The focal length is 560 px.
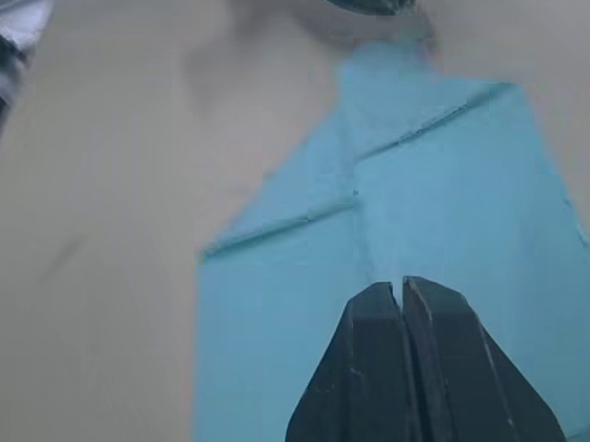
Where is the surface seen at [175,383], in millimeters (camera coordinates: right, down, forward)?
(-26, 35, 122)

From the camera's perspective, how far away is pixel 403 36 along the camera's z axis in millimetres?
175

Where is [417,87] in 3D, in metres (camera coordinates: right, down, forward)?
(0.035, -0.038, 0.157)

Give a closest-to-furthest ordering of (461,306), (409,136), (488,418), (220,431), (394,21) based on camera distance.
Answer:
(488,418) < (461,306) < (220,431) < (409,136) < (394,21)

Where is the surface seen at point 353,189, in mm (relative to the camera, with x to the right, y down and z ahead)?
(15, -8, 141)

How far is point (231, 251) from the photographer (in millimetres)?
141

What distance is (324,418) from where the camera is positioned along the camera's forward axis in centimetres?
6.3

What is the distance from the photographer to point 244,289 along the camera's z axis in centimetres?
13.3

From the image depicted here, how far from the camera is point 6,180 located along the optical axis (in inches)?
7.52

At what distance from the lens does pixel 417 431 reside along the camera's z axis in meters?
0.061

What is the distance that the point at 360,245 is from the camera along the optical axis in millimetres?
129

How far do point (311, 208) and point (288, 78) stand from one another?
5.8 cm

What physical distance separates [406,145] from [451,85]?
2.5 cm

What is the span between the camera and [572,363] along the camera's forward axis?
9.2 cm

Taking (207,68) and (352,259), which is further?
(207,68)

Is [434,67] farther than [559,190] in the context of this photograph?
Yes

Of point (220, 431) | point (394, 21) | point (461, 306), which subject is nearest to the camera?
point (461, 306)

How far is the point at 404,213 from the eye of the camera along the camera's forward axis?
0.131 m

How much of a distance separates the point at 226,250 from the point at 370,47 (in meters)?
0.083

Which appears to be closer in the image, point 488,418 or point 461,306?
point 488,418

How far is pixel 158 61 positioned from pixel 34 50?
7.3 centimetres

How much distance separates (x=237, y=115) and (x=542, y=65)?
0.091m

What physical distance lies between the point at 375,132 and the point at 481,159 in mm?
31
